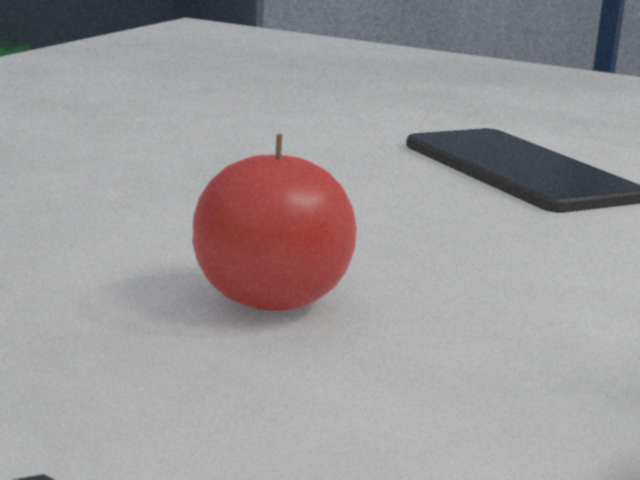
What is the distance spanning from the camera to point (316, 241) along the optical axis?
0.452 metres

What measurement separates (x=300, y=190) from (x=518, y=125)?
42.2cm

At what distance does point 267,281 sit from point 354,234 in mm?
43

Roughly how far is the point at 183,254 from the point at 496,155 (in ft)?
0.842

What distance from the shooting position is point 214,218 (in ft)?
1.495

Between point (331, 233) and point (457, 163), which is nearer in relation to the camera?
point (331, 233)

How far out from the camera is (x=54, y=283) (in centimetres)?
49.6

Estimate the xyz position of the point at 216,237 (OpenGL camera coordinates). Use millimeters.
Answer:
(-40, 1, -455)

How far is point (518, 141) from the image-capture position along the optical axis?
0.760 meters

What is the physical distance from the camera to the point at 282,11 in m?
2.971

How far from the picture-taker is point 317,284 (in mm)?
461

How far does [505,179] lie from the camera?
2.199 feet

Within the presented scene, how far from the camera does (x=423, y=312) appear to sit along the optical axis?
491 mm

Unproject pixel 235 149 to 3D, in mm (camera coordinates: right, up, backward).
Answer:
(-53, 57, -728)

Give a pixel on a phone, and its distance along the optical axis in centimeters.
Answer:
(526, 170), 69.1 centimeters

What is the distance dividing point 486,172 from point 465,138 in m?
0.078

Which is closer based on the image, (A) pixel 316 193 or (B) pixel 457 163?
(A) pixel 316 193

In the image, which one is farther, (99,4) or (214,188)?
(99,4)
